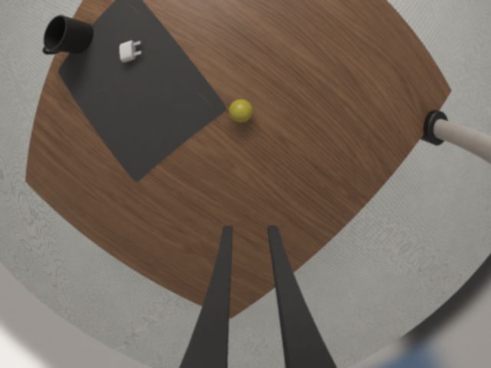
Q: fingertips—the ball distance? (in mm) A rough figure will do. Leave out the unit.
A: 299
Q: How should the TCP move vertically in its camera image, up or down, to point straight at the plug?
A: up
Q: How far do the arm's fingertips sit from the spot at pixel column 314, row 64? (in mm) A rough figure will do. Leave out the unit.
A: 386
